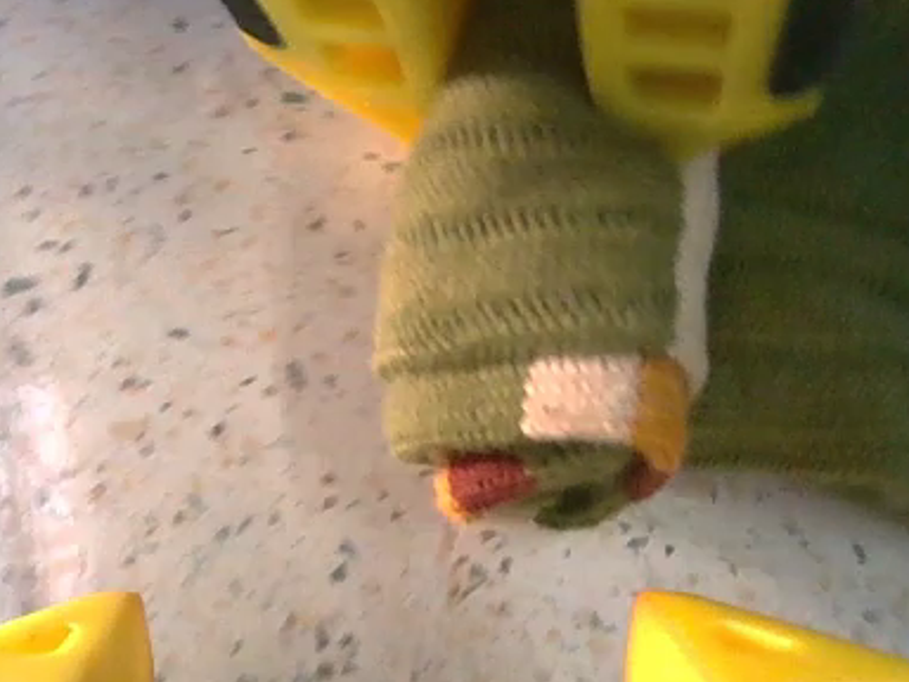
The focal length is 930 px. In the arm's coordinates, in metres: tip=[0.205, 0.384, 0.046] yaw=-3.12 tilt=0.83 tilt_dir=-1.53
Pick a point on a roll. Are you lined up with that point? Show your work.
Roll: at (540, 290)
Where the gripper would land, going straight down: (393, 646)
Error right in the image ~ 0.018 m
Error up in the image ~ 0.038 m
Image right, in the arm's axes = (cos(yaw), sin(yaw)) = (cos(-3.12), sin(-3.12)) = (-1.000, -0.022)
Image up, in the arm's axes = (-sin(yaw), cos(yaw)) = (0.022, -1.000)
Move = error right * image right + error up * image up = 0.018 * (-1.000, -0.022) + 0.038 * (0.022, -1.000) = (-0.017, -0.038) m
New position = tip + move = (0.205, 0.384) + (-0.017, -0.038) = (0.188, 0.346) m
Length of the move = sqrt((-0.017)**2 + (-0.038)**2) = 0.042 m
Lined up (within 0.02 m)? 0.042 >= 0.02, so no
